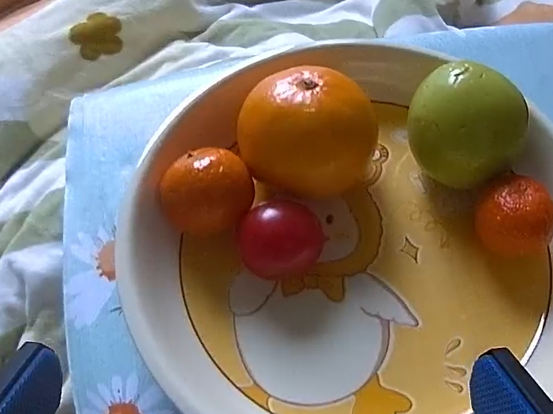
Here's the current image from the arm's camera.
> Checking: how far is the bowl near (330, 380) from my camera right now? Roughly is fine.
Estimated at 17 centimeters.
> will need to grip the tomato near (278, 234), how wide is it
Roughly is fine.
I'd say 3 centimeters.
